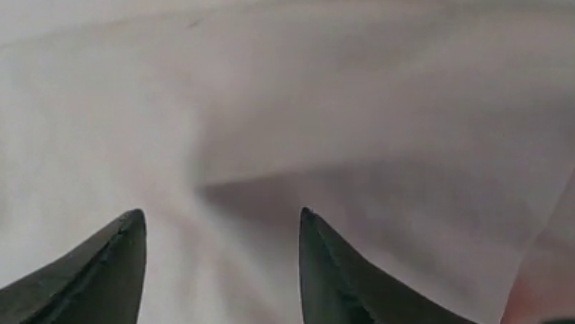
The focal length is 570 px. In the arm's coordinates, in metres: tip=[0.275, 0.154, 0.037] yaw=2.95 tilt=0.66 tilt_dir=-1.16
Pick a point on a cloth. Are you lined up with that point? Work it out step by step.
Cloth: at (406, 26)
Where the gripper would land, going straight down: (255, 193)
Error right in the image ~ 0.039 m
Error up in the image ~ 0.051 m
Image right, in the arm's axes = (cos(yaw), sin(yaw)) = (cos(2.95), sin(2.95)) = (-0.982, 0.190)
Image up, in the arm's axes = (-sin(yaw), cos(yaw)) = (-0.190, -0.982)
Move = error right * image right + error up * image up = 0.039 * (-0.982, 0.190) + 0.051 * (-0.190, -0.982) = (-0.048, -0.043) m
New position = tip + move = (0.275, 0.154) + (-0.048, -0.043) = (0.227, 0.111) m
Distance to move = sqrt((-0.048)**2 + (-0.043)**2) = 0.064 m
Lined up (within 0.02 m)? 0.064 >= 0.02, so no
